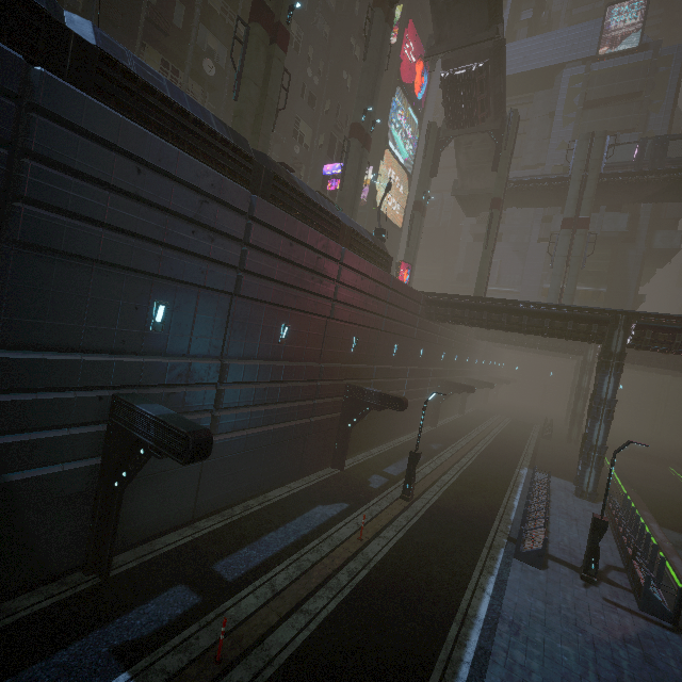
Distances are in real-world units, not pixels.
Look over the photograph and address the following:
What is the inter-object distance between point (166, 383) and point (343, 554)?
840 centimetres

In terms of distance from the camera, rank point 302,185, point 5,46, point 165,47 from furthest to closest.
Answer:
point 165,47 → point 302,185 → point 5,46

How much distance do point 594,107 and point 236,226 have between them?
5537 centimetres

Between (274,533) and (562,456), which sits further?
(562,456)

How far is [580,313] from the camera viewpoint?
22.2 meters

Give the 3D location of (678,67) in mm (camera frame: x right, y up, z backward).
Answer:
(39439, 31962, -39875)

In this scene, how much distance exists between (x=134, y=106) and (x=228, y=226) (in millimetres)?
3743

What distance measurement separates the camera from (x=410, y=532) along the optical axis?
46.8 ft

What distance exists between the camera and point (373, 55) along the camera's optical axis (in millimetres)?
23703

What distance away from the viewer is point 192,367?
36.2 feet

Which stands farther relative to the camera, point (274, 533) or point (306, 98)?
point (306, 98)

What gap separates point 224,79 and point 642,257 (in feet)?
154

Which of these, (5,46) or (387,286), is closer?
(5,46)

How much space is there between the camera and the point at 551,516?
1841 centimetres

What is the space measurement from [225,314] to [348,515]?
9.90 metres

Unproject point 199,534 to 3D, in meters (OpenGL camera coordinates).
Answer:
(-4.84, -6.63, -11.69)

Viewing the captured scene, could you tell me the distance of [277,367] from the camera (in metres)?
14.4

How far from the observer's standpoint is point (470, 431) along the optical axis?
35.9 m

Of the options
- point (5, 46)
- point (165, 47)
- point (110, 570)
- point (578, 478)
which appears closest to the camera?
point (5, 46)

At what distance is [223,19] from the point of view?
21.5 meters

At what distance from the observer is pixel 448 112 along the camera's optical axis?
3119 centimetres

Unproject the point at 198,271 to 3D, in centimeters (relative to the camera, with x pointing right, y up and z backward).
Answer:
(-445, 218, -1067)

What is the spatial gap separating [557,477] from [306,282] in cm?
2409
